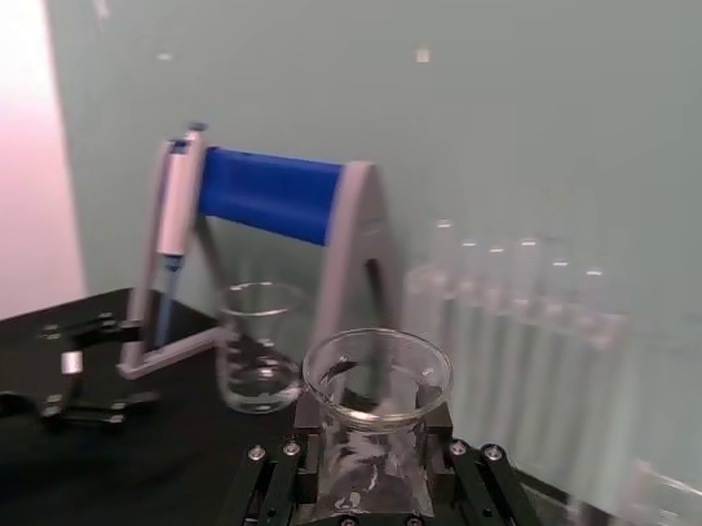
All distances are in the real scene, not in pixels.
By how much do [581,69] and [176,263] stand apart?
402mm

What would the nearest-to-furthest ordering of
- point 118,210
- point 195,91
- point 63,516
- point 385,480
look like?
1. point 385,480
2. point 63,516
3. point 195,91
4. point 118,210

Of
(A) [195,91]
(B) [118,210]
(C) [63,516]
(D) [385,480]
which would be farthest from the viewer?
(B) [118,210]

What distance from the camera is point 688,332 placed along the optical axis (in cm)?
35.4

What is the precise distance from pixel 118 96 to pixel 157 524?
65.1cm

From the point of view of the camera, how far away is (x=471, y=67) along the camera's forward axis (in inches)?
16.17

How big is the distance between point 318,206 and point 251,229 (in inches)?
9.94

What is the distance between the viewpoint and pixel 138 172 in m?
0.806

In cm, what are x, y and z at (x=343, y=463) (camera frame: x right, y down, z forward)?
(-0.2, 5.6, 14.4)

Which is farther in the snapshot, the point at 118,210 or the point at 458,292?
the point at 118,210

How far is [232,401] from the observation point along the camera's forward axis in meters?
0.539

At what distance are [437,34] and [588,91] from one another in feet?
0.445

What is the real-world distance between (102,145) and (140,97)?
0.170 meters

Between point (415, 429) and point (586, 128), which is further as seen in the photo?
point (586, 128)

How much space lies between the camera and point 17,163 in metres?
0.917

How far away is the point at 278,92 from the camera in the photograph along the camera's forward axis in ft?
1.840

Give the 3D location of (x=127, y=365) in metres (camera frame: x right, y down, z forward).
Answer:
(-0.259, 0.118, 0.589)

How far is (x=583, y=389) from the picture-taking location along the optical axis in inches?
16.02

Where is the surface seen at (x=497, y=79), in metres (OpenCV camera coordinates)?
(0.115, -0.146, 0.398)

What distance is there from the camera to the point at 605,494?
0.421 meters

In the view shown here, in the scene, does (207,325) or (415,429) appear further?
(207,325)

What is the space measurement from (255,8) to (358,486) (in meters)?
0.548

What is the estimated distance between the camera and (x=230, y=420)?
1.713ft
